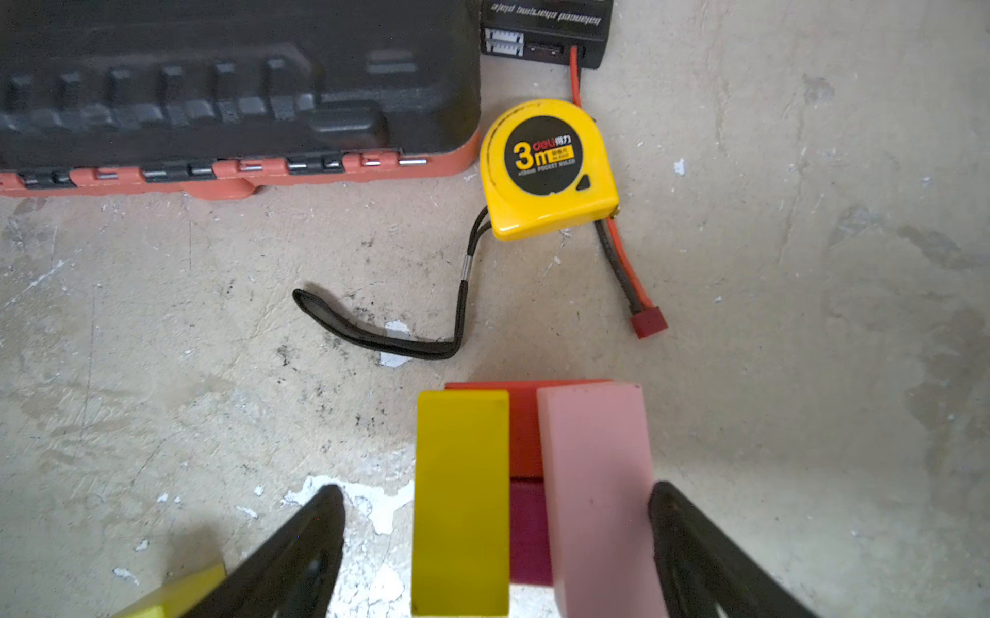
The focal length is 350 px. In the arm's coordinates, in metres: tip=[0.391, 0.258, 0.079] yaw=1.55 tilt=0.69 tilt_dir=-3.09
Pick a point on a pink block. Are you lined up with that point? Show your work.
Pink block: pixel (593, 417)
Going straight down, the gripper lands at: (492, 496)
Offset right in the image ≈ 0.030 m
Offset up in the image ≈ 0.022 m
Image right, in the arm's axes = (cos(yaw), sin(yaw)) = (cos(1.55), sin(1.55)) = (0.021, 1.000)
Image up, in the arm's axes = (-sin(yaw), cos(yaw)) = (-1.000, 0.021)
Move = offset right · image right + offset up · image up = 0.030 · (0.021, 1.000) + 0.022 · (-1.000, 0.021) = (-0.021, 0.030) m
New position = tip + move = (0.391, 0.258) + (-0.021, 0.030) = (0.370, 0.288) m
Distance to move = √((-0.021)² + 0.030²) = 0.037 m
Lined up (within 0.02 m)? 0.037 ≥ 0.02, so no
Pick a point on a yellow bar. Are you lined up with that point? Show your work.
Yellow bar: pixel (462, 423)
Going straight down, the gripper lands at: (492, 496)
Offset right in the image ≈ -0.009 m
Offset up in the image ≈ 0.020 m
Image right, in the arm's axes = (cos(yaw), sin(yaw)) = (cos(1.55), sin(1.55)) = (0.021, 1.000)
Image up, in the arm's axes = (-sin(yaw), cos(yaw)) = (-1.000, 0.021)
Move = offset right · image right + offset up · image up = -0.009 · (0.021, 1.000) + 0.020 · (-1.000, 0.021) = (-0.020, -0.009) m
New position = tip + move = (0.391, 0.258) + (-0.020, -0.009) = (0.371, 0.249) m
Distance to move = √((-0.020)² + (-0.009)²) = 0.022 m
Lined up (within 0.02 m)? 0.022 ≥ 0.02, so no
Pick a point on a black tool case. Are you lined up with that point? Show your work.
Black tool case: pixel (166, 86)
Going straight down, the gripper lands at: (492, 496)
Offset right in the image ≈ -0.124 m
Offset up in the image ≈ 0.134 m
Image right, in the arm's axes = (cos(yaw), sin(yaw)) = (cos(1.55), sin(1.55)) = (0.021, 1.000)
Image up, in the arm's axes = (-sin(yaw), cos(yaw)) = (-1.000, 0.021)
Move = offset right · image right + offset up · image up = -0.124 · (0.021, 1.000) + 0.134 · (-1.000, 0.021) = (-0.137, -0.121) m
New position = tip + move = (0.391, 0.258) + (-0.137, -0.121) = (0.254, 0.137) m
Distance to move = √((-0.137)² + (-0.121)²) = 0.183 m
Lined up (within 0.02 m)? 0.183 ≥ 0.02, so no
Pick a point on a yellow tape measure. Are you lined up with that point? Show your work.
Yellow tape measure: pixel (548, 181)
Going straight down, the gripper lands at: (492, 496)
Offset right in the image ≈ 0.023 m
Offset up in the image ≈ 0.113 m
Image right, in the arm's axes = (cos(yaw), sin(yaw)) = (cos(1.55), sin(1.55)) = (0.021, 1.000)
Image up, in the arm's axes = (-sin(yaw), cos(yaw)) = (-1.000, 0.021)
Move = offset right · image right + offset up · image up = 0.023 · (0.021, 1.000) + 0.113 · (-1.000, 0.021) = (-0.113, 0.025) m
New position = tip + move = (0.391, 0.258) + (-0.113, 0.025) = (0.278, 0.283) m
Distance to move = √((-0.113)² + 0.025²) = 0.116 m
Lined up (within 0.02 m)? 0.116 ≥ 0.02, so no
